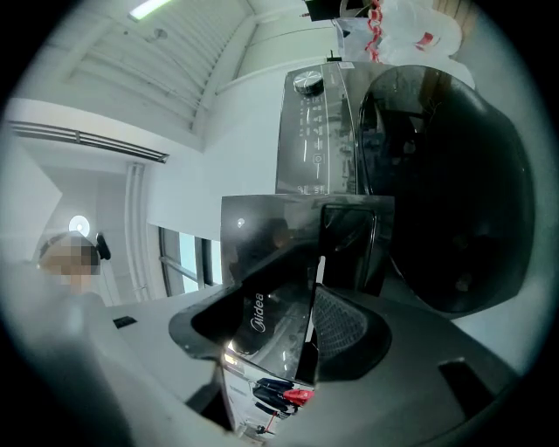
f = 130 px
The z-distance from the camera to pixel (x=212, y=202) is 156.1cm.
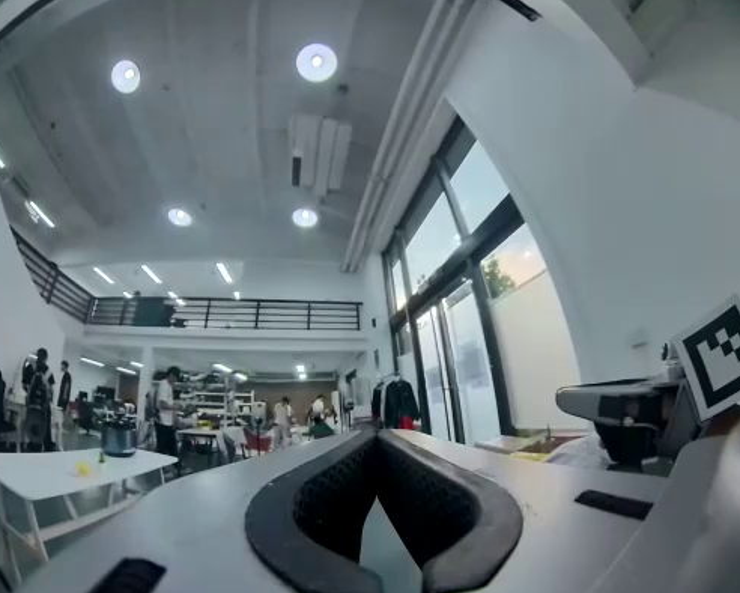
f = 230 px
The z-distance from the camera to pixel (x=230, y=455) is 206.6cm.
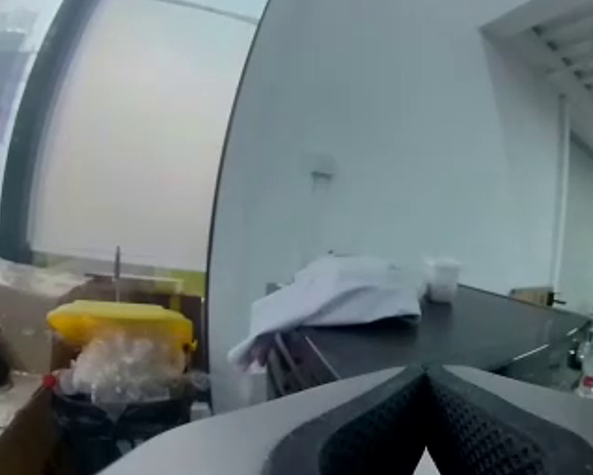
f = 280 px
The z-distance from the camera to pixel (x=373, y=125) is 121.1cm.
